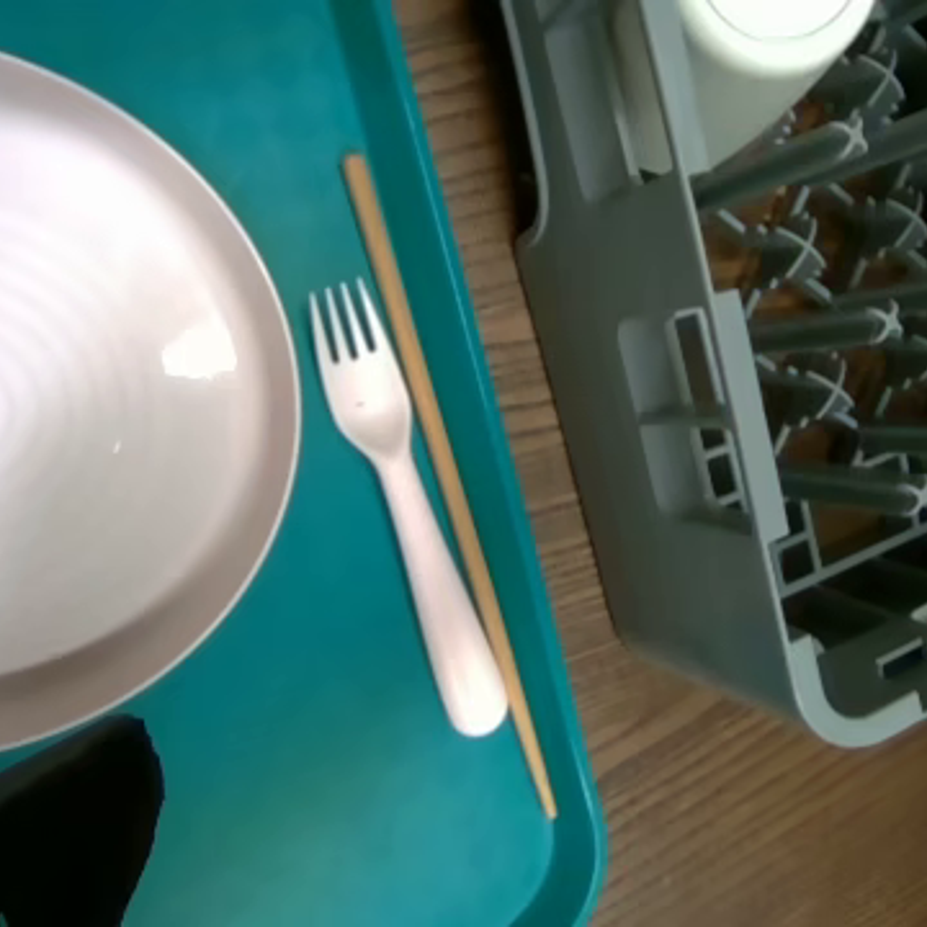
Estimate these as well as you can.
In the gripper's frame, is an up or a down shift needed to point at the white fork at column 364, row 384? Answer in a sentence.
In the tool frame, pointing straight at the white fork at column 364, row 384 requires the gripper to move down.
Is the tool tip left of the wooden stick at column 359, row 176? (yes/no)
No
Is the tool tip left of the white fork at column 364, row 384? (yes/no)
No
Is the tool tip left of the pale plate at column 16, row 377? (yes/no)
No
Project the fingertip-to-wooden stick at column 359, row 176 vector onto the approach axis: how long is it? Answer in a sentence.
Depth-wise, along the approach, the wooden stick at column 359, row 176 lies in front of the fingers by 203 millimetres.
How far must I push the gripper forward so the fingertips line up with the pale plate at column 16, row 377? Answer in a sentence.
The gripper's remaining advance to be level with the pale plate at column 16, row 377 is 147 millimetres.
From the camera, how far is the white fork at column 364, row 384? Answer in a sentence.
The distance between the lens and the white fork at column 364, row 384 is 266 millimetres.
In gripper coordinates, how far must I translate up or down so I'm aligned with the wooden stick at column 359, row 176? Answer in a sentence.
The up/down offset of the wooden stick at column 359, row 176 from the tool axis, in the end effector's frame, is 38 millimetres up.
